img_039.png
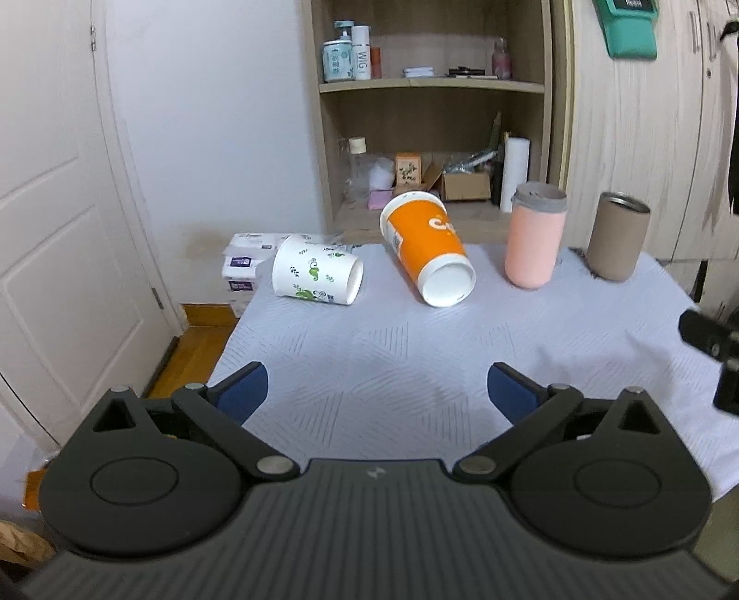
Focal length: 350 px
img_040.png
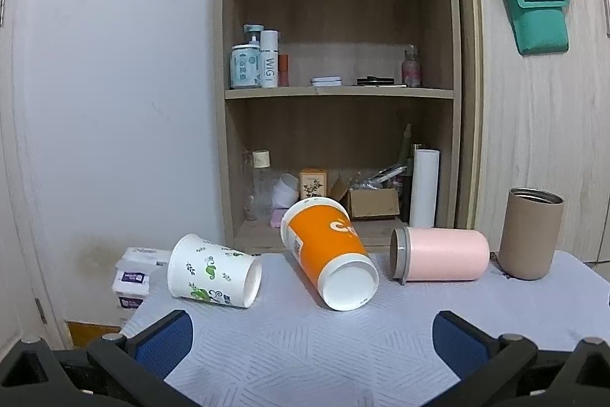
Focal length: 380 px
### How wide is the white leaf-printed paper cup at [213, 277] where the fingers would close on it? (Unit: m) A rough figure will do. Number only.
0.06

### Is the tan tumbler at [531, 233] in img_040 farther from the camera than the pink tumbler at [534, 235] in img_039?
yes

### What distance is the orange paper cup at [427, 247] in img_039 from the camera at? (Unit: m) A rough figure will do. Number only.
0.35

